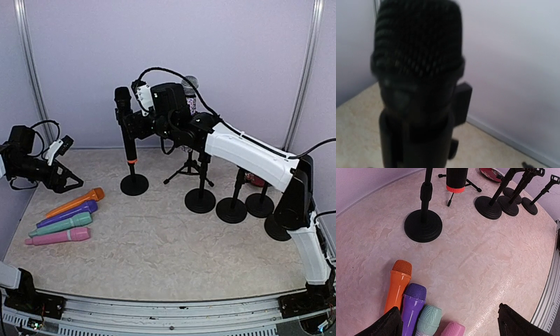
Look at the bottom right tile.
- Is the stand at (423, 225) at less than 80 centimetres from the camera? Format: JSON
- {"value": true}
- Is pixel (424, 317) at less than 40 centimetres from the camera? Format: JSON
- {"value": true}
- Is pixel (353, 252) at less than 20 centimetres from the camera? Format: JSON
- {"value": false}
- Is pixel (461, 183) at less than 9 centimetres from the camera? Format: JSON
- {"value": false}
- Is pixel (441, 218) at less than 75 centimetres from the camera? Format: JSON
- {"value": true}
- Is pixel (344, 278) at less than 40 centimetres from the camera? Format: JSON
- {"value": true}
